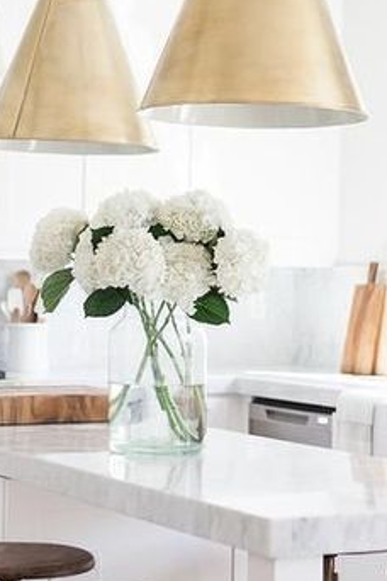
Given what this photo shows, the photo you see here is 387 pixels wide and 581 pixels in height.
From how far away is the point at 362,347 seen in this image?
237 inches

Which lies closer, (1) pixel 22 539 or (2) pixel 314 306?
(1) pixel 22 539

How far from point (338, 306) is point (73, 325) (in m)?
1.10

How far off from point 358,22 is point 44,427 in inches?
126

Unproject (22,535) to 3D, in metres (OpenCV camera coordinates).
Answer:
(-0.36, 0.52, 3.37)

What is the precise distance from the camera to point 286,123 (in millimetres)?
3066

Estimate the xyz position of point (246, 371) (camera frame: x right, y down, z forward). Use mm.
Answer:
(217, 326, 6392)

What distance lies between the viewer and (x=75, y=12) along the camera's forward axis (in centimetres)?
339

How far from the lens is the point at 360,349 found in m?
6.04

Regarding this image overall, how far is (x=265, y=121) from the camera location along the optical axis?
310 cm

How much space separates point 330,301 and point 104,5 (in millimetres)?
3311

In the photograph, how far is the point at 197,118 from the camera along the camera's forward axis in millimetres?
3189

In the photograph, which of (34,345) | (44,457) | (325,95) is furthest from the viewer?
(34,345)

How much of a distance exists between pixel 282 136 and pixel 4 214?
49.6 inches

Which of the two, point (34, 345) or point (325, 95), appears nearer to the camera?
point (325, 95)

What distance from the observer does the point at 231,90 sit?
255cm

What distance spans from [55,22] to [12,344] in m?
2.73

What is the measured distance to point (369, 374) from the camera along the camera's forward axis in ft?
19.7

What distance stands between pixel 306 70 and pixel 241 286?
65cm

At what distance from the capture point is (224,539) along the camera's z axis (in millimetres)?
2423

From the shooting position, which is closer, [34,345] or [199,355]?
[199,355]

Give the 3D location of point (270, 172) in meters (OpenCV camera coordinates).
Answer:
(0.31, -0.48, 6.39)

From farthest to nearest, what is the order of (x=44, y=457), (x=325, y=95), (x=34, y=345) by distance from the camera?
(x=34, y=345), (x=44, y=457), (x=325, y=95)
